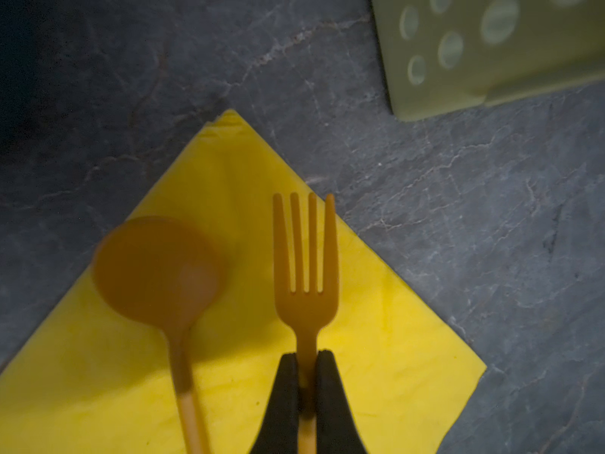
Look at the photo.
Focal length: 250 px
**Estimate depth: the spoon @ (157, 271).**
88mm

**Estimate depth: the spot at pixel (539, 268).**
164mm

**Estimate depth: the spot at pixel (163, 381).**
107mm

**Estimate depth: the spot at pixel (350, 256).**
121mm

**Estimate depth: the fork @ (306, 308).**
89mm

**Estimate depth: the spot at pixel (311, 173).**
113mm

